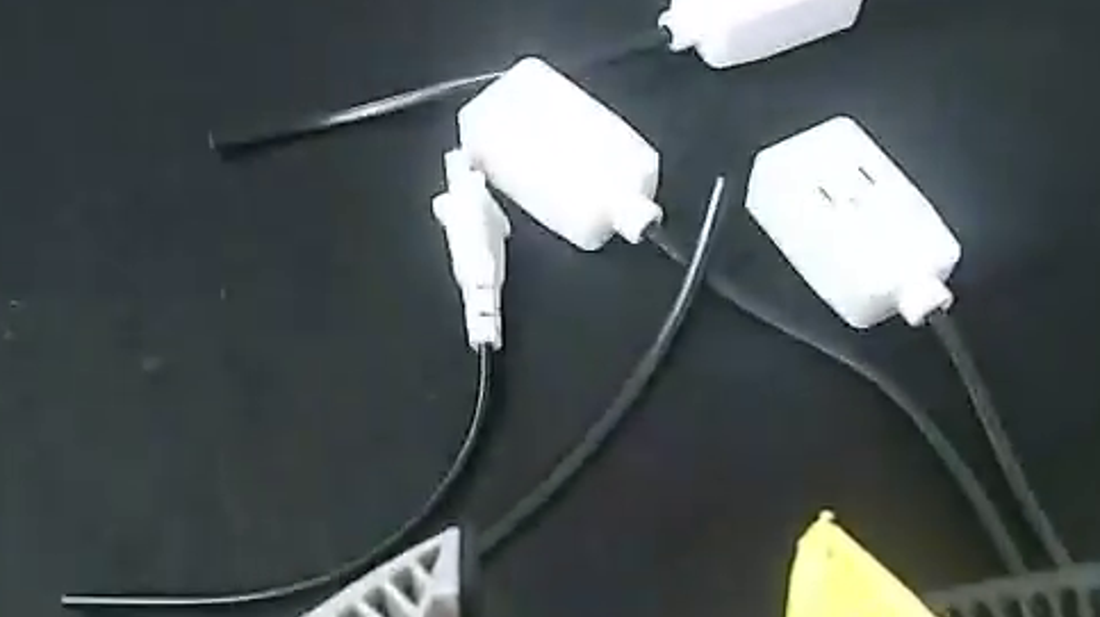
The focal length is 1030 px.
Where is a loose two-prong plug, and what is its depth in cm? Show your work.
Location: (477, 235)
Edges: (453, 149), (503, 336)
Size in the image = sqrt((503 - 453)^2 + (336 - 149)^2) = 194 px
Real size ≈ 5.1 cm
Depth = focal length * real size / size in the image = 1030 * 5.1 / 194 = 27.1 cm
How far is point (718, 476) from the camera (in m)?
0.238
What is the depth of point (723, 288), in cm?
25.7
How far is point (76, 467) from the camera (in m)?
0.248
